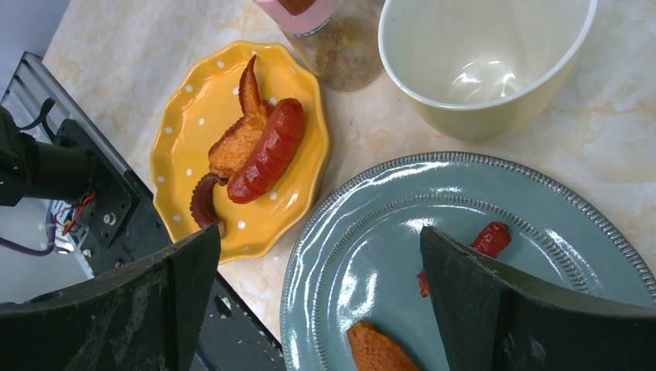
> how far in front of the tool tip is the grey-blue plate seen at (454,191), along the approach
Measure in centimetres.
Roughly 5.4 centimetres ahead of the tips.
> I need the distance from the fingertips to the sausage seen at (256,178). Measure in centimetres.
roughly 12.5 centimetres
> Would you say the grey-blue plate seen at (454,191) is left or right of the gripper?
I'd say right.
